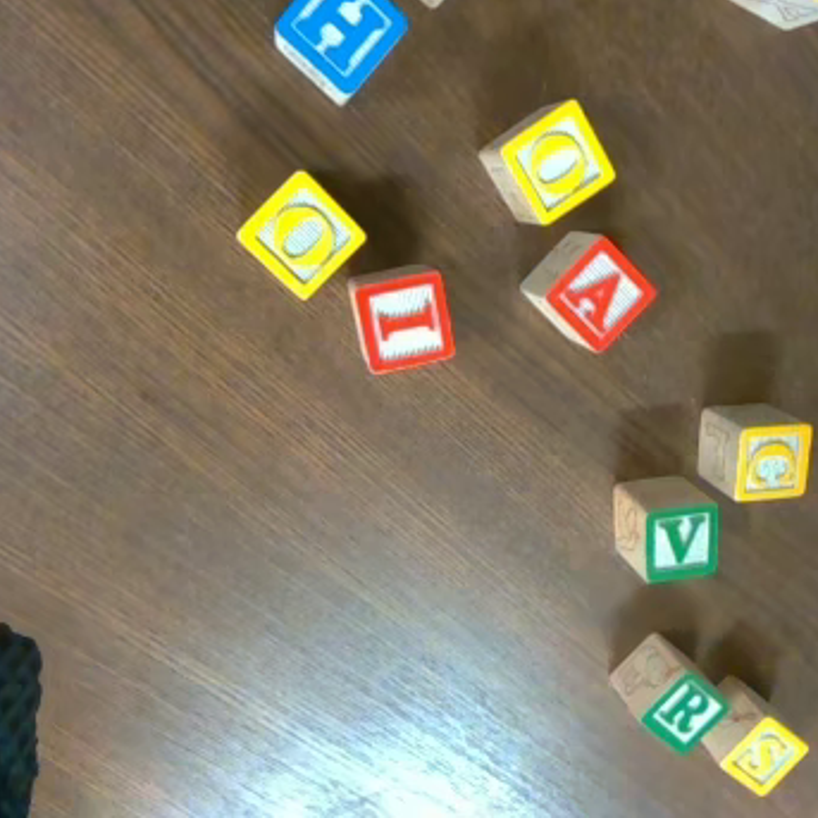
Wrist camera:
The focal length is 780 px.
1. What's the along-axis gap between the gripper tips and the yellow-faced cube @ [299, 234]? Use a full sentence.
Moving straight along its axis, the tool tip reaches the level of the yellow-faced cube @ [299, 234] after 17.5 centimeters.
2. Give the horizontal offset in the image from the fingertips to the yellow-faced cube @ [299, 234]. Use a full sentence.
The TCP must translate sideways to align with the yellow-faced cube @ [299, 234], by 3.8 centimeters to the left.
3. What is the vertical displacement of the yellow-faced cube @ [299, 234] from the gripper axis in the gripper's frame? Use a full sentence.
According to the wrist camera, the yellow-faced cube @ [299, 234] sits relative to the claw's center line at 0.7 centimeters up.
